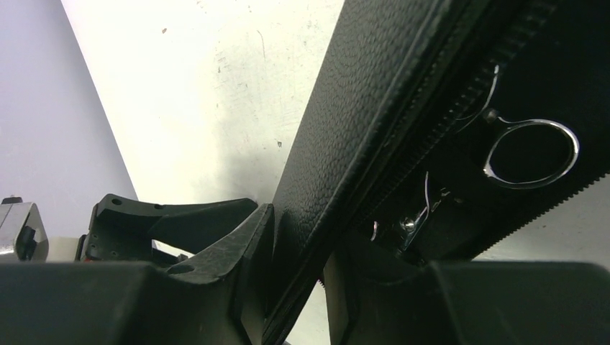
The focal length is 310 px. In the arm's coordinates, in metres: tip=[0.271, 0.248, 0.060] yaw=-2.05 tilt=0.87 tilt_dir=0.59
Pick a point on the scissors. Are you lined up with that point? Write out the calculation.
Scissors: at (531, 152)
Where the gripper would land, going straight down: (363, 173)
Gap right in the picture ~ 0.074 m
Gap up in the picture ~ 0.040 m
Picture right, in the arm's axes = (cos(yaw), sin(yaw)) = (cos(-2.05), sin(-2.05)) = (-0.461, -0.887)
Picture up, in the arm's axes = (-sin(yaw), cos(yaw)) = (0.887, -0.461)
Move = gap right * picture right + gap up * picture up = 0.074 * (-0.461, -0.887) + 0.040 * (0.887, -0.461) = (0.001, -0.084) m
New position = tip + move = (0.271, 0.248) + (0.001, -0.084) = (0.272, 0.164) m
Length of the move = sqrt(0.001**2 + (-0.084)**2) = 0.084 m
Lined up (within 0.02 m)? 0.084 >= 0.02, so no
